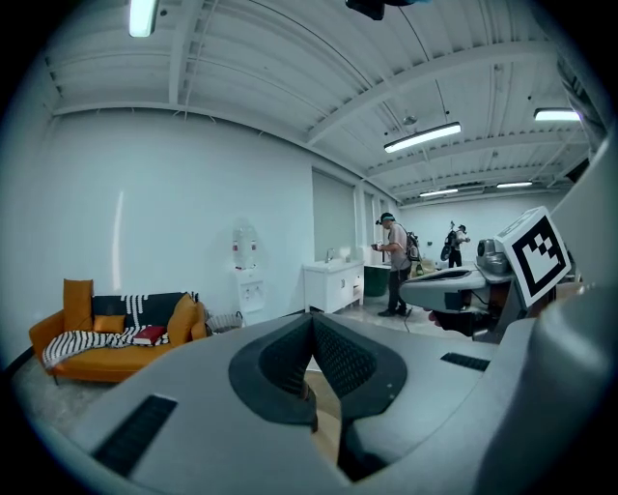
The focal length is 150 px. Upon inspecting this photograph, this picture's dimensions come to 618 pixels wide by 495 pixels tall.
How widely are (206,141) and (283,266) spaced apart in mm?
1918

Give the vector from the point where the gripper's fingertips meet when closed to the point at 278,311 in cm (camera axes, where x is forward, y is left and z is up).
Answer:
(182.0, 45.3, -90.6)

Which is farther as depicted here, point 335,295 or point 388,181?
point 388,181

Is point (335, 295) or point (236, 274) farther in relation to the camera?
point (335, 295)

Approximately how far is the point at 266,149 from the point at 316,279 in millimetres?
2033

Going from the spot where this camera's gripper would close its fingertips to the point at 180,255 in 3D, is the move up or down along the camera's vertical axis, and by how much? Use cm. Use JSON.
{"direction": "down", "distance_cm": 6.9}

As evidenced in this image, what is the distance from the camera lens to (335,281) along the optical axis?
1.976 m

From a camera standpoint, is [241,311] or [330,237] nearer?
[241,311]

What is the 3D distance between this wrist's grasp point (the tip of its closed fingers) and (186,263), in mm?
1737

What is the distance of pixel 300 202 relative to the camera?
88.79 inches

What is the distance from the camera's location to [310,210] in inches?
93.91

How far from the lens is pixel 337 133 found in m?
2.100

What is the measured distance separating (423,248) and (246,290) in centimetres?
571.0

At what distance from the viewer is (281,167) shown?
203.9 centimetres

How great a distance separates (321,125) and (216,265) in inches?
93.70

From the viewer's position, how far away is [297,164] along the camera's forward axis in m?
2.243

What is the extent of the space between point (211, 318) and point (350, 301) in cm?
192.2

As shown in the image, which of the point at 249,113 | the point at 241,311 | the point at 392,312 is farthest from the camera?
the point at 392,312

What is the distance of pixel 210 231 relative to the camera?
1430 mm

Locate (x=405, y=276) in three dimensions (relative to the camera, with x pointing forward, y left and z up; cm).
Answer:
(192.8, -141.2, -49.3)

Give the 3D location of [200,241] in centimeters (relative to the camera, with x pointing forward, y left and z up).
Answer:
(135.4, 117.6, 2.9)

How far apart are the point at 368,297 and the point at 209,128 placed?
384.7 centimetres

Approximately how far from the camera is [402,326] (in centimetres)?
163.1

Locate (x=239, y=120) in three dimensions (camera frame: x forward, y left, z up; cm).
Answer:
(144.7, 90.7, 159.9)

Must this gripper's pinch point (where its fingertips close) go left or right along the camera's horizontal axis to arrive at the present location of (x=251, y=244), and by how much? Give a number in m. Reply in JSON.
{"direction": "left", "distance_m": 0.635}

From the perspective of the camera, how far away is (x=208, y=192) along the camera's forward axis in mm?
1403

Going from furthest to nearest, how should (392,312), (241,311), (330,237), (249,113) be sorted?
(330,237) > (392,312) > (249,113) > (241,311)
